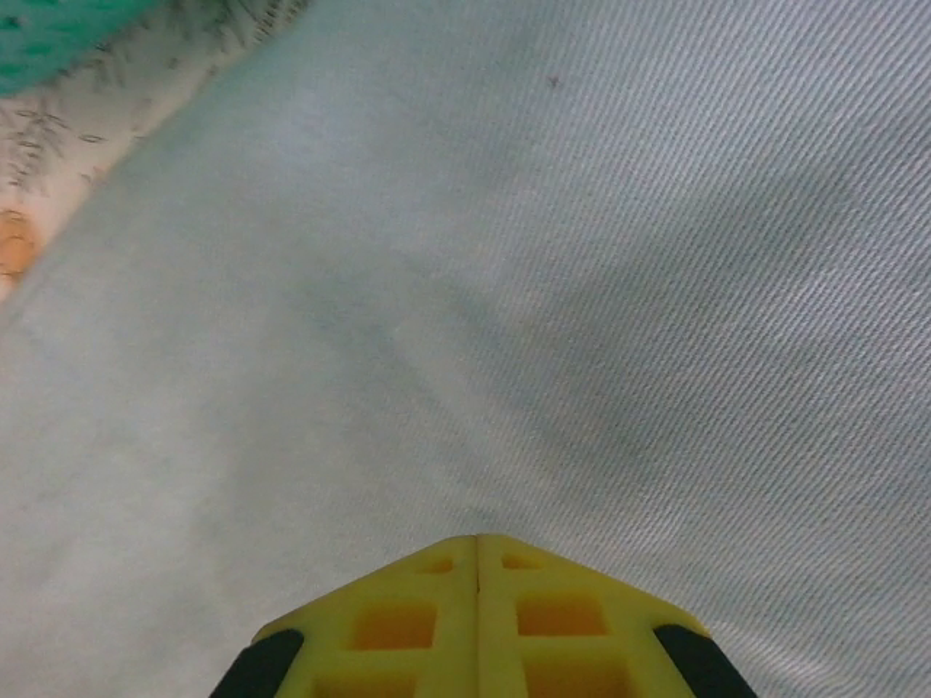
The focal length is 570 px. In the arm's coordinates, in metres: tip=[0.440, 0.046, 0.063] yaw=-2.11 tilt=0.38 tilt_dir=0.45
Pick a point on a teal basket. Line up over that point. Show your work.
Teal basket: pixel (89, 25)
Going straight down, the gripper lands at: (534, 456)
Offset right in the image ≈ -0.102 m
Offset up in the image ≈ 0.100 m
Image right, in the arm's axes = (cos(yaw), sin(yaw)) = (cos(-2.11), sin(-2.11)) = (-0.513, -0.858)
Image up, in the arm's axes = (-sin(yaw), cos(yaw)) = (0.858, -0.513)
Move = offset right × image right + offset up × image up = -0.102 × (-0.513, -0.858) + 0.100 × (0.858, -0.513) = (0.138, 0.036) m
Goal = tip + move = (0.440, 0.046) + (0.138, 0.036) = (0.578, 0.082) m
Distance to move = √(0.138² + 0.036²) = 0.143 m
Lined up before the move (within 0.02 m)? 0.143 ≥ 0.02, so no
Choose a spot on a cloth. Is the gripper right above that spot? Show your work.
Cloth: pixel (563, 277)
Going straight down, the gripper lands at: (534, 456)
Offset right in the image ≈ 0.007 m
Offset up in the image ≈ 0.044 m
Image right, in the arm's axes = (cos(yaw), sin(yaw)) = (cos(-2.11), sin(-2.11)) = (-0.513, -0.858)
Image up, in the arm's axes = (-sin(yaw), cos(yaw)) = (0.858, -0.513)
Move = offset right × image right + offset up × image up = 0.007 × (-0.513, -0.858) + 0.044 × (0.858, -0.513) = (0.034, -0.029) m
Goal = tip + move = (0.440, 0.046) + (0.034, -0.029) = (0.474, 0.017) m
Distance to move = √(0.034² + (-0.029)²) = 0.045 m
Lined up (within 0.02 m)? 0.045 ≥ 0.02, so no
